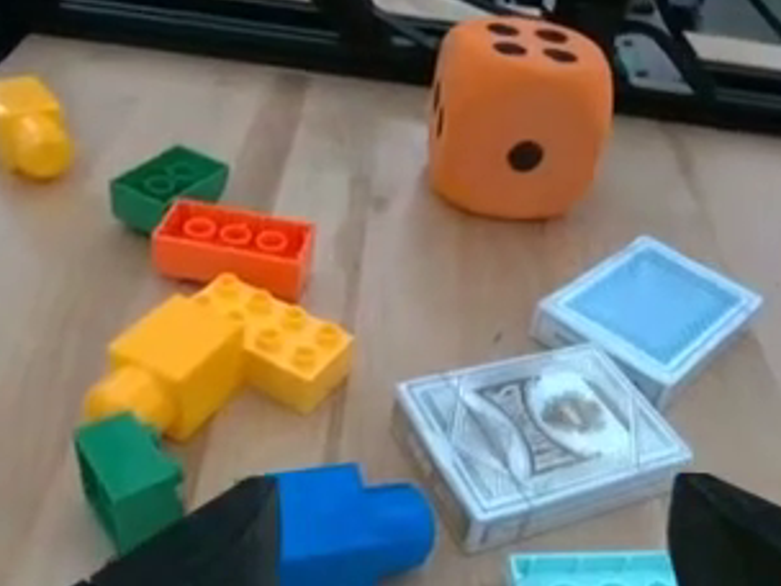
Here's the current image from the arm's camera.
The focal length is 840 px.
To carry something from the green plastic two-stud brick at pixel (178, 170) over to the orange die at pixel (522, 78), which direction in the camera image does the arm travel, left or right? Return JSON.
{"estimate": "right"}
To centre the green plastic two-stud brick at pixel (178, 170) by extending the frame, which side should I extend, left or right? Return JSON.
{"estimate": "left"}
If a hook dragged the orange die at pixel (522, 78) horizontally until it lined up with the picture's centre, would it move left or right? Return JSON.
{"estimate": "left"}
